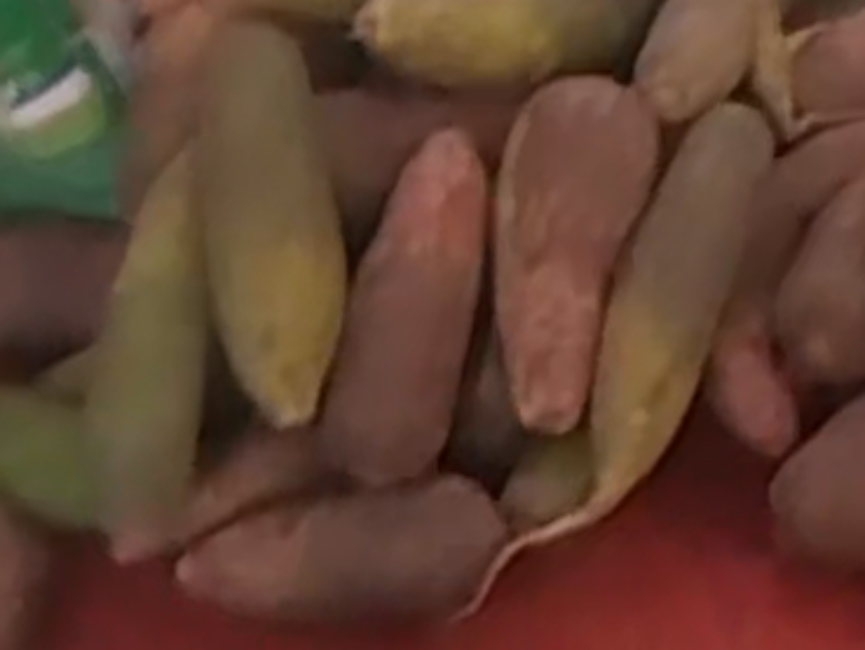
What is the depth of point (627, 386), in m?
0.811
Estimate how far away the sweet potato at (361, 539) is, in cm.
83.6
